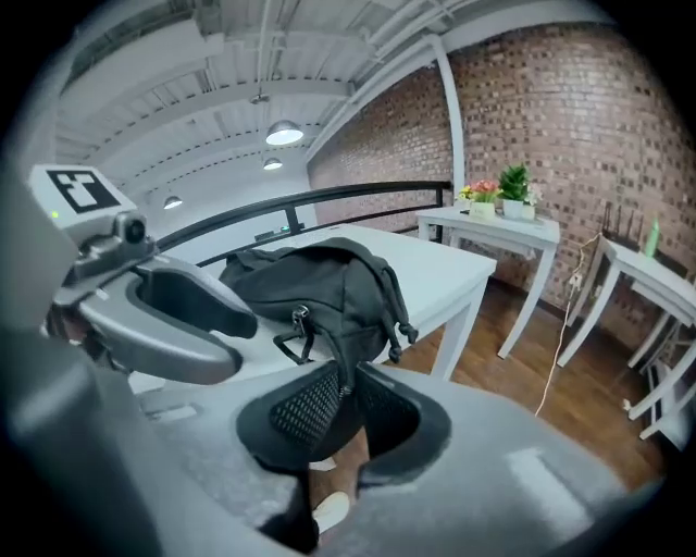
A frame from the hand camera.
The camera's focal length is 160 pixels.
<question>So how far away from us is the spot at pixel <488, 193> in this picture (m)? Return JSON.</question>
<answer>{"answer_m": 0.58}</answer>
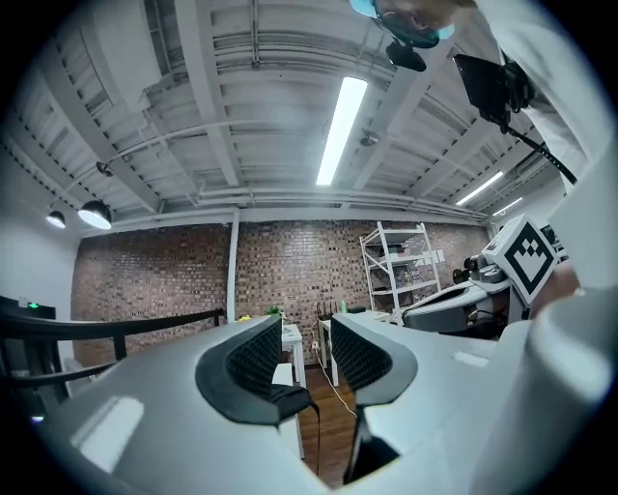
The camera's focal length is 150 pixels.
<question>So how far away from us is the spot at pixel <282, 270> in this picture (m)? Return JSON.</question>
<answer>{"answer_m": 2.16}</answer>
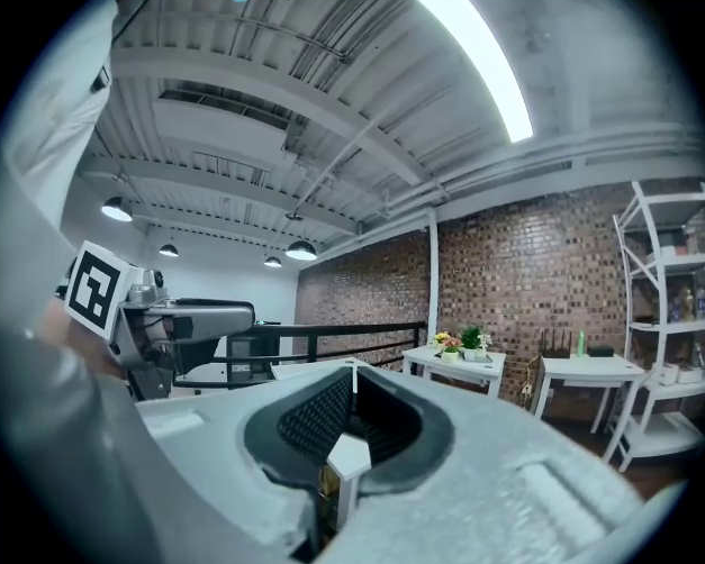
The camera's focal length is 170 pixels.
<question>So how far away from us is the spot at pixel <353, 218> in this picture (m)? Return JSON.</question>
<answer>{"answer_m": 3.42}</answer>
